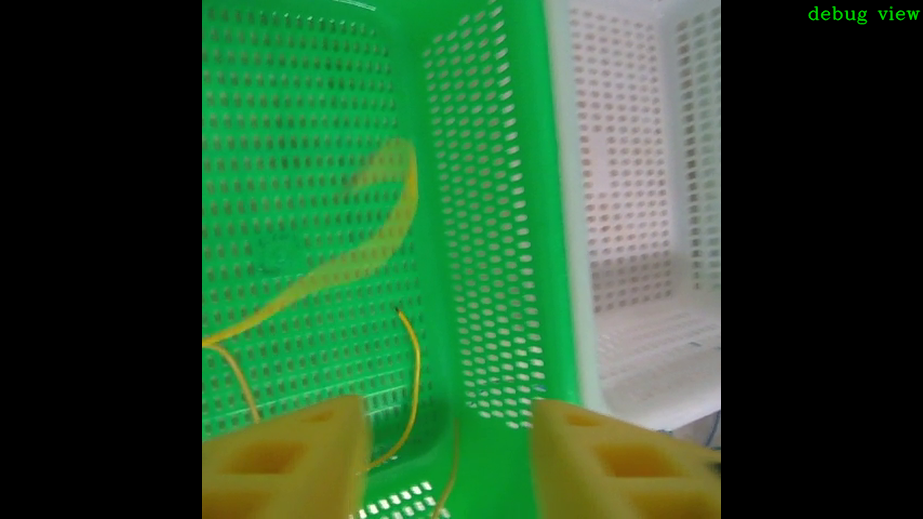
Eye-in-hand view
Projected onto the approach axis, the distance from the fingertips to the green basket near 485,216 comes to 17 cm.
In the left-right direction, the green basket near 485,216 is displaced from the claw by 2 cm right.
